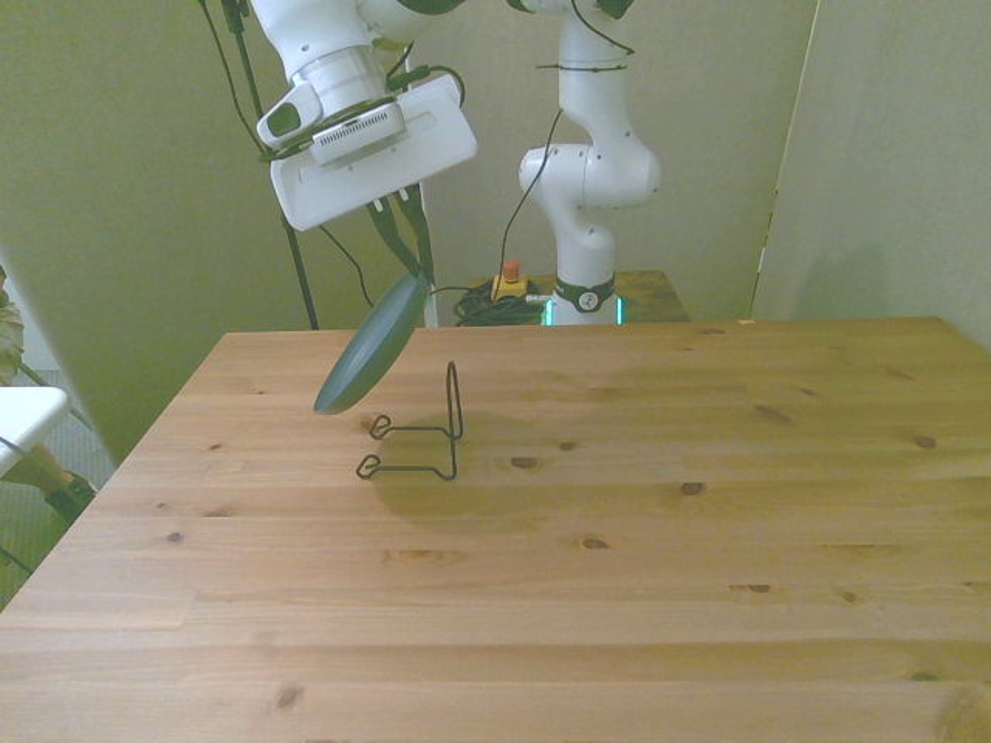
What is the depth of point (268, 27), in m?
0.533
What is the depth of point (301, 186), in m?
0.579
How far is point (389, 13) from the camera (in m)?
0.557
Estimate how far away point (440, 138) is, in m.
0.578
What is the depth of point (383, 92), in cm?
55.7
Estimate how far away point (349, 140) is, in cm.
57.3
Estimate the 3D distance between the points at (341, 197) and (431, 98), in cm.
12.6
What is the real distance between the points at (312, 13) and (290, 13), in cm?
1.8
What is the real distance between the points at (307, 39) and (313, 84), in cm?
3.6
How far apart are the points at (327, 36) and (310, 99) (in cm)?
5.5
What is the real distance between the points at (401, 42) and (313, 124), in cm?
13.8
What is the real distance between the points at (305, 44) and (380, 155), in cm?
10.9
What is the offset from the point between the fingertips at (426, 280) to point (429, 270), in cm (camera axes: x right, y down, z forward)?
0.5, -0.9, -1.4
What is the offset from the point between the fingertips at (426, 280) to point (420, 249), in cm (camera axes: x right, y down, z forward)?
-0.4, -2.8, -2.0
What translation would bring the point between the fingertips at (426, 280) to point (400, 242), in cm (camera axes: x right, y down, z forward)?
-2.4, -3.5, -2.4
